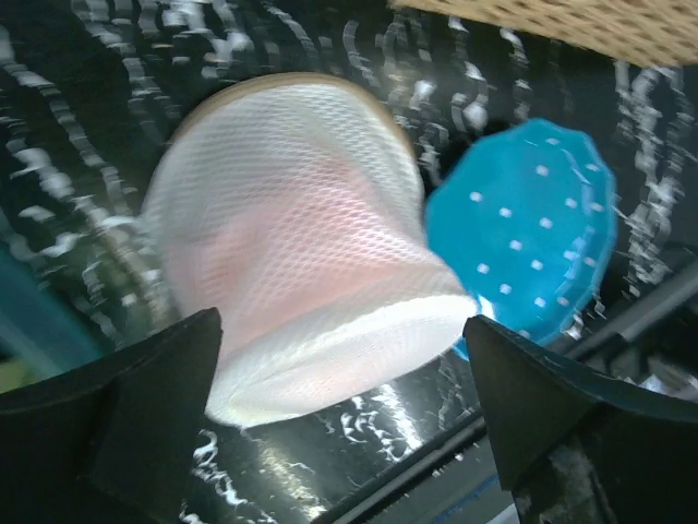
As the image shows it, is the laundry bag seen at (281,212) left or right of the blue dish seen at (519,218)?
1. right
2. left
2. left
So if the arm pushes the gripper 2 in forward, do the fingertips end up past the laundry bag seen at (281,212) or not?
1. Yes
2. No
2. No
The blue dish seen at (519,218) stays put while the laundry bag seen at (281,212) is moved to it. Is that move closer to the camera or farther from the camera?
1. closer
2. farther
2. farther
